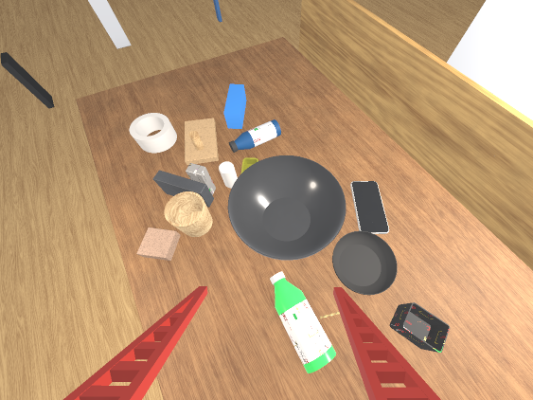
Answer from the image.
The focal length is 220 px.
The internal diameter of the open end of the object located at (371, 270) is 13.5 centimetres.
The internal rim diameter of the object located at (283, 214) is 24.4 centimetres.
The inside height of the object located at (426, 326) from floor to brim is 5.4 centimetres.
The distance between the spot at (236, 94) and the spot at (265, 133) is 16.9 centimetres.
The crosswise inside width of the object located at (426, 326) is 4.9 centimetres.
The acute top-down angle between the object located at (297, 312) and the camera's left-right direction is 63°.
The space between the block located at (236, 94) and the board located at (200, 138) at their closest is 3.7 centimetres.
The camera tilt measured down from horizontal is 60°.
